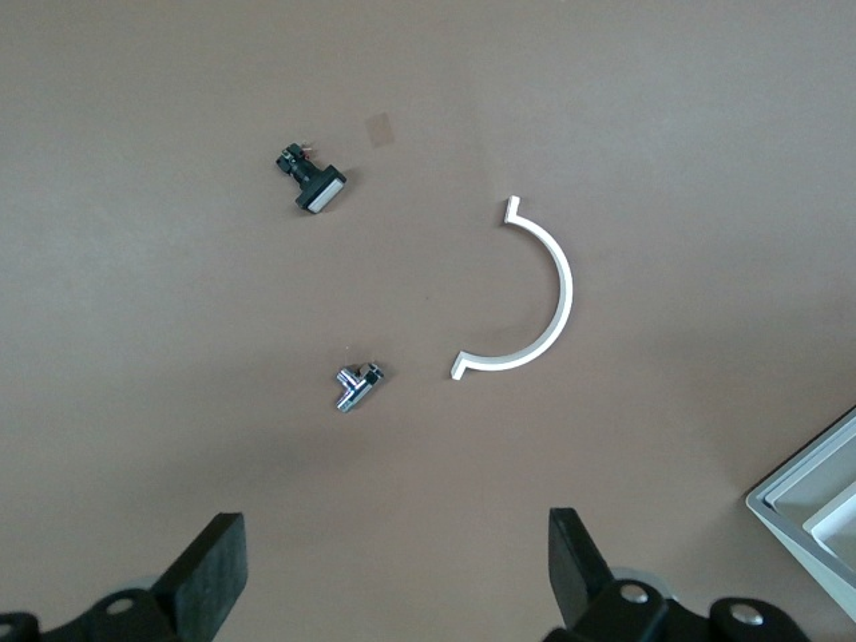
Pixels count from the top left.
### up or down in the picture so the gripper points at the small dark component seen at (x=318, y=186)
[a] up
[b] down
a

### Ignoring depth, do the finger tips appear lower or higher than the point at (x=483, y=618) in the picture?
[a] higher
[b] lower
a

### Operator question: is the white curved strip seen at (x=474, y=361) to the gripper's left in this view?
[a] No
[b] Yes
a

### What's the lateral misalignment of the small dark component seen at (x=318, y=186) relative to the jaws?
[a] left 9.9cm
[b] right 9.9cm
a

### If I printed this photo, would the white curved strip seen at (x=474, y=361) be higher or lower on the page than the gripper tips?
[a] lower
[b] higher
b

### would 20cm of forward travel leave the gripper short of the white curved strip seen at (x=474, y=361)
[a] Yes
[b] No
a

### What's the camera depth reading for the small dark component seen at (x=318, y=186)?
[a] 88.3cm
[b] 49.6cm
b

